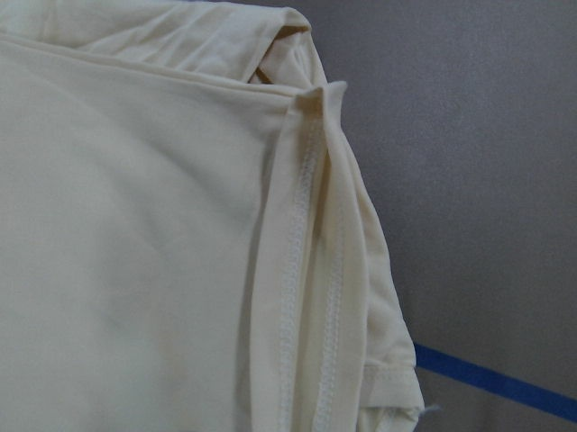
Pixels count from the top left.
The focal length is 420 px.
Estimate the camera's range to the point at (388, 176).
I'd say 8.1 inches.
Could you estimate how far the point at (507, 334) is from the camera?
I'd estimate 7.9 inches.
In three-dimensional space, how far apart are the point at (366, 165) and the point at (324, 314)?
About 3.0 inches apart.
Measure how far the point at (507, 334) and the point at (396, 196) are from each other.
roughly 3.3 inches
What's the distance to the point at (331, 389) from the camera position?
Looks like 7.3 inches.
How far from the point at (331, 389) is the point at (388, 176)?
Somewhere around 4.1 inches.
